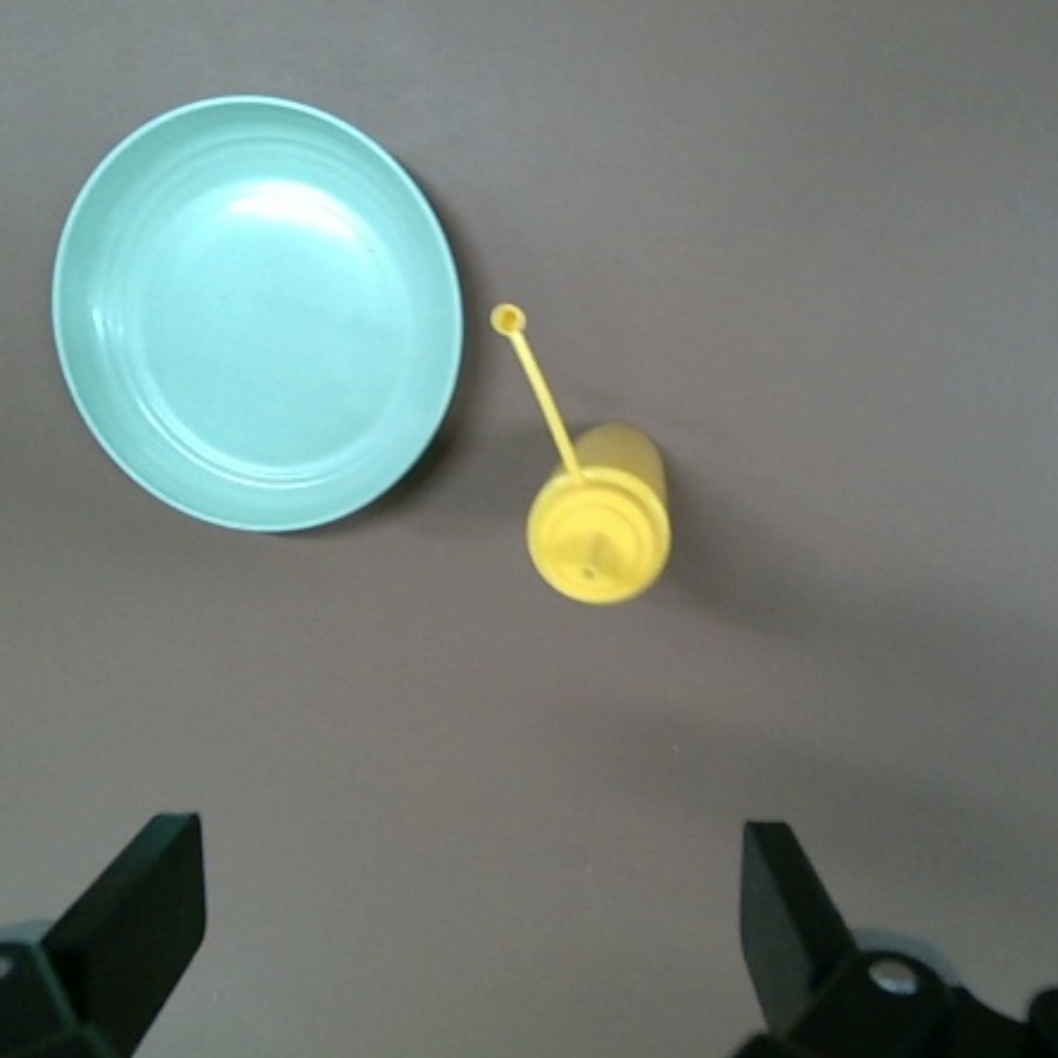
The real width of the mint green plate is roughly 8 inches.
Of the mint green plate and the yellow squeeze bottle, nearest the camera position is the yellow squeeze bottle.
